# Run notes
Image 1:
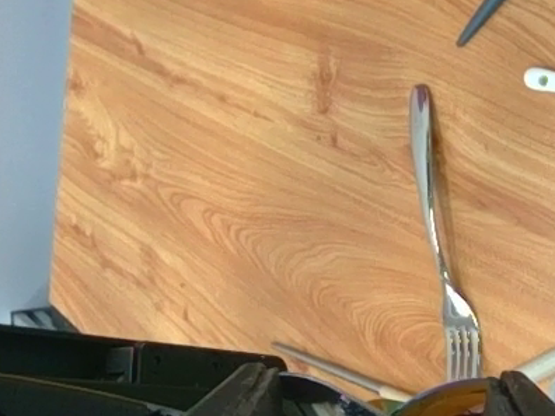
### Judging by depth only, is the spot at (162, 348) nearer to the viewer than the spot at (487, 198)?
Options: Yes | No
Yes

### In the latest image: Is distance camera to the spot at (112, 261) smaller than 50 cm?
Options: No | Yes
No

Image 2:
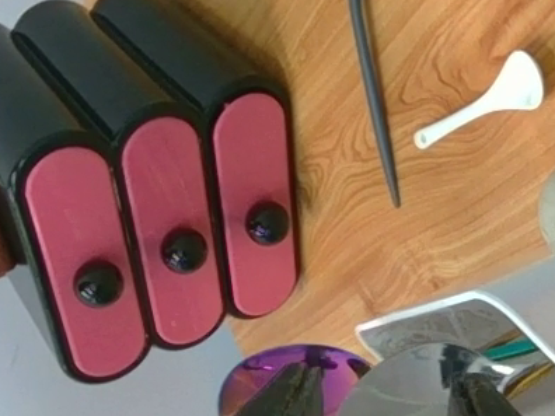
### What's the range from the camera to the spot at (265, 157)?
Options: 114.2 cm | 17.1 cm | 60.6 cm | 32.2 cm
60.6 cm

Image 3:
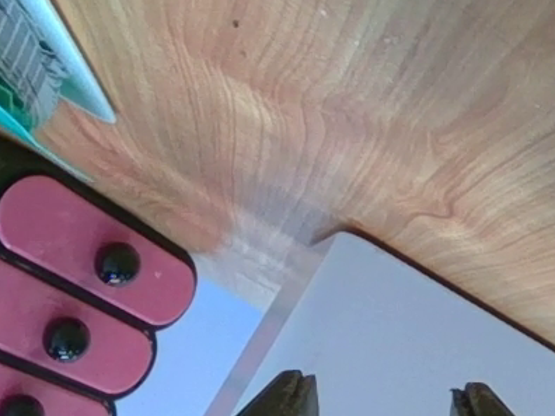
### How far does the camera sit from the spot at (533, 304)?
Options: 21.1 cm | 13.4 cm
21.1 cm

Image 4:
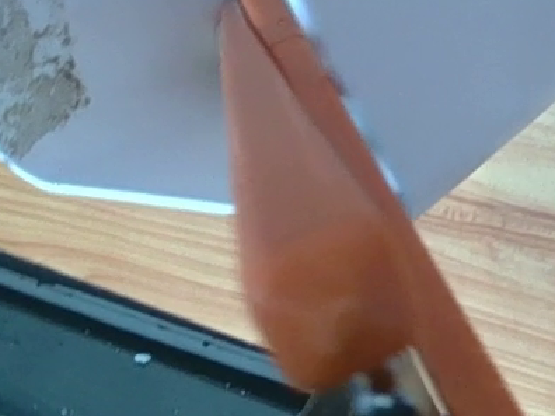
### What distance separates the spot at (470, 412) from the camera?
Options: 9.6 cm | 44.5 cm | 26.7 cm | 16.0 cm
9.6 cm

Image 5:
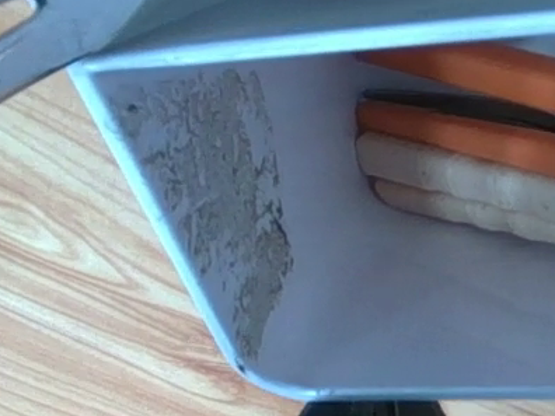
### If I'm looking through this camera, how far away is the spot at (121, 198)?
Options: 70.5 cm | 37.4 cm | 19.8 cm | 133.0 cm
19.8 cm

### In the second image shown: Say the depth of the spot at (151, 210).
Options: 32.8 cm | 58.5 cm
58.5 cm

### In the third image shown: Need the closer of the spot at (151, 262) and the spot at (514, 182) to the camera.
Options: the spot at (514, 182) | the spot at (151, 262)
the spot at (514, 182)

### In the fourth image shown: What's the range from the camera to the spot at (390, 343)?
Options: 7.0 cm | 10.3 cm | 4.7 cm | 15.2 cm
10.3 cm

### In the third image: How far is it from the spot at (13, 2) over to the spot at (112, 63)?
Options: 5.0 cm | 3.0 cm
3.0 cm

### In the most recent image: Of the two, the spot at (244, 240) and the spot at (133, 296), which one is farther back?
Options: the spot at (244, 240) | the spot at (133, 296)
the spot at (133, 296)

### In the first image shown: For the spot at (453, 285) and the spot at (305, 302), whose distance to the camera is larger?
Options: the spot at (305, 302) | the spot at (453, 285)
the spot at (305, 302)

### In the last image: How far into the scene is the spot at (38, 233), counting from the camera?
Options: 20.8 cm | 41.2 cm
20.8 cm

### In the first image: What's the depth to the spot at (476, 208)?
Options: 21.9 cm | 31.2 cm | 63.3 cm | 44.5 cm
44.5 cm

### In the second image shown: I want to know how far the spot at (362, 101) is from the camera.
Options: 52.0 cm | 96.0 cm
52.0 cm

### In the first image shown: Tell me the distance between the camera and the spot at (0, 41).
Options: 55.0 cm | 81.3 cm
81.3 cm

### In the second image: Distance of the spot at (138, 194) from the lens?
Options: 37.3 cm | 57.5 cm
57.5 cm

